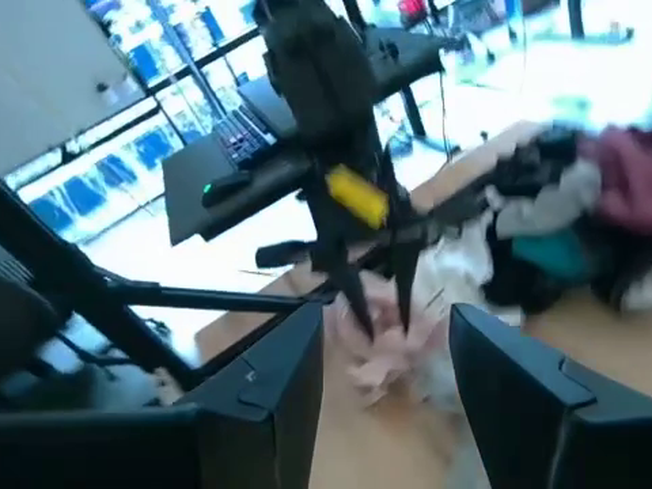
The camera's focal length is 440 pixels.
Measured left/right from the fingertips, the tag at column 353, row 192 sits 1 cm to the left.
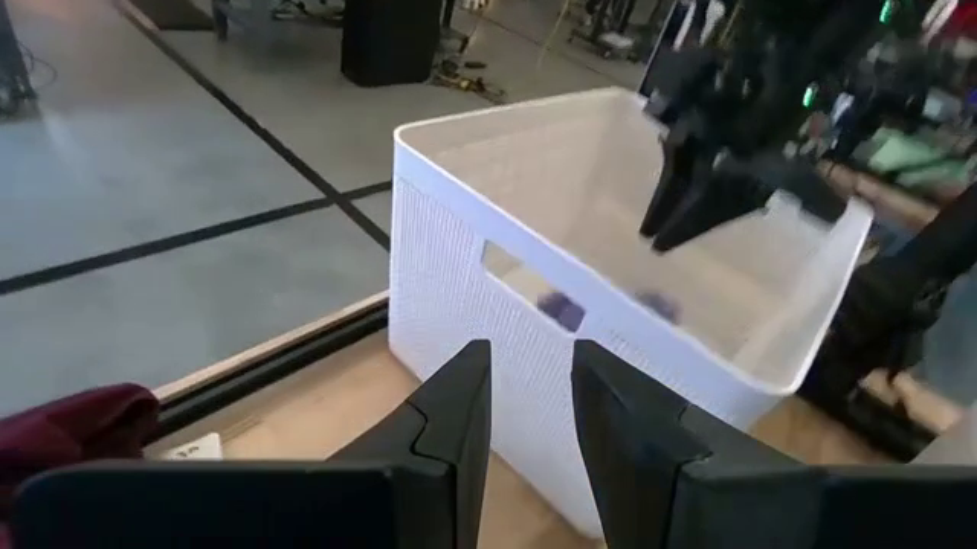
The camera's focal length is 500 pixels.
Measured left/right from the fingertips, the red garment at column 93, row 426 sits 24 cm to the left.
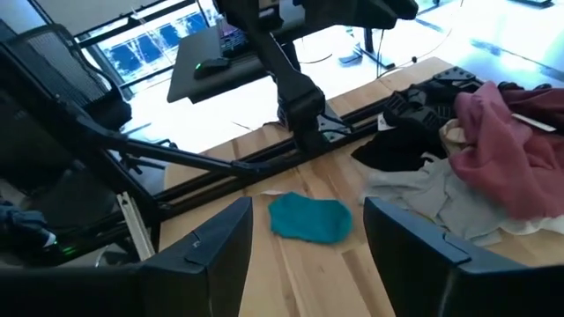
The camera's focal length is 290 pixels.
Measured left/right from the fingertips, the cloth at column 427, row 190 sits 21 cm to the right.
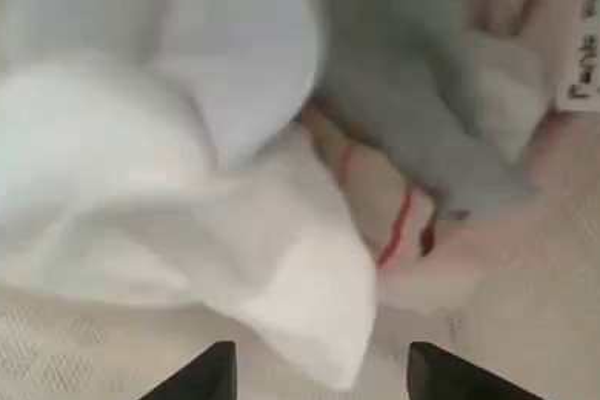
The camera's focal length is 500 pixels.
Measured left/right from the fingertips, the cloth at column 73, row 197 sits 6 cm to the left.
